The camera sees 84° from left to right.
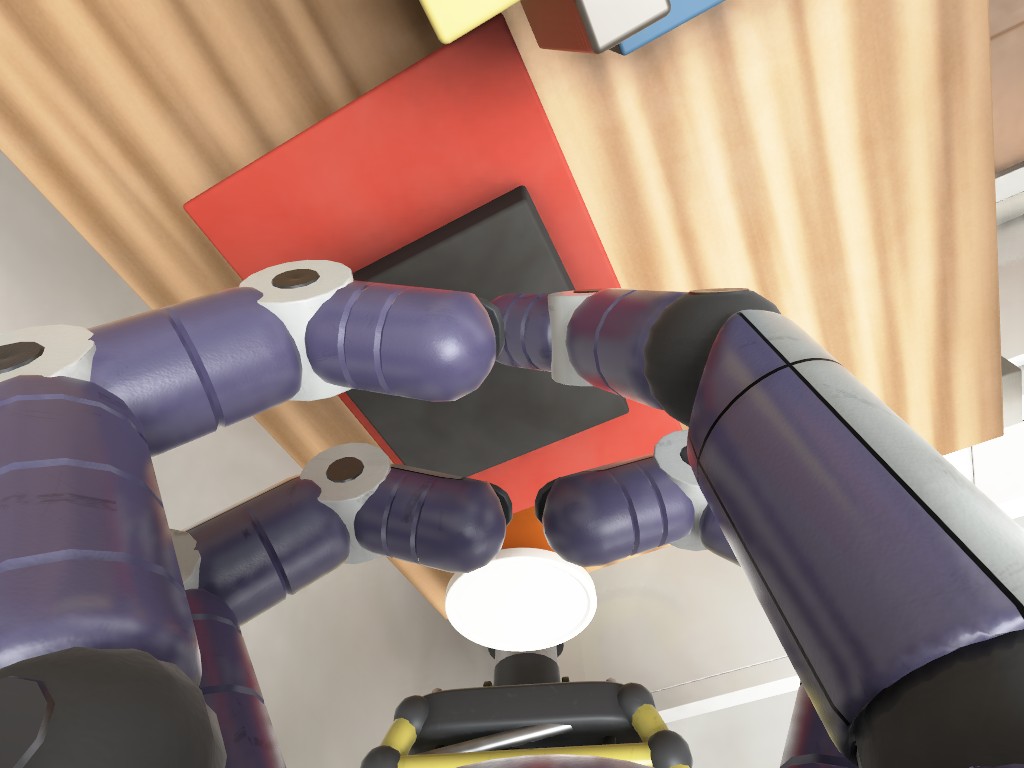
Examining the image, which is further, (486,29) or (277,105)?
(277,105)

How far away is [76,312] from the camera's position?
1.011 meters

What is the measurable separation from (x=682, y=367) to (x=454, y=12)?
0.097 meters

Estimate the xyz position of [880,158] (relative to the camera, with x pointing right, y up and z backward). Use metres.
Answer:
(0.211, 0.129, -0.326)

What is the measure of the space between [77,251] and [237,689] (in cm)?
124.8

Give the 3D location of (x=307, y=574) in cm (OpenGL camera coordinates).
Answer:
(-5.5, -5.1, -15.3)

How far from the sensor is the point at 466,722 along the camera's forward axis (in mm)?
732

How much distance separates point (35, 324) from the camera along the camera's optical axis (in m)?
0.933

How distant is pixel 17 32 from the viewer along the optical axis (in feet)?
0.942

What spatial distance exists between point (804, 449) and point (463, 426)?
0.732ft

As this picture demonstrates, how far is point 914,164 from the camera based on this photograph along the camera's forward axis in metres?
0.328

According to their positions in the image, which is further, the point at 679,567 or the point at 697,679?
the point at 679,567

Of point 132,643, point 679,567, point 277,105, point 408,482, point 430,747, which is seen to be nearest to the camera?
point 132,643

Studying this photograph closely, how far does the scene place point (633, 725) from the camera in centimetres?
72.2

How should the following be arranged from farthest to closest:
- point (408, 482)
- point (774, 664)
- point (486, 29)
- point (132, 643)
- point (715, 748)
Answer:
point (715, 748) → point (774, 664) → point (486, 29) → point (408, 482) → point (132, 643)

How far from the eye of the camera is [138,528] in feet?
0.250

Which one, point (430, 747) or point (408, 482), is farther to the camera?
point (430, 747)

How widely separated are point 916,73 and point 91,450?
0.393m

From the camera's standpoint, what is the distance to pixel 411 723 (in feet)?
2.413

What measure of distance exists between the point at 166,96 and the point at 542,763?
0.367 m

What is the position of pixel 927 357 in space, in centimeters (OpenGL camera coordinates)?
(29.1, 1.9, -40.0)

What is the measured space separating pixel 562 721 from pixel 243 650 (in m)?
0.711

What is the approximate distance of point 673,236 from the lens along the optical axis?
350mm
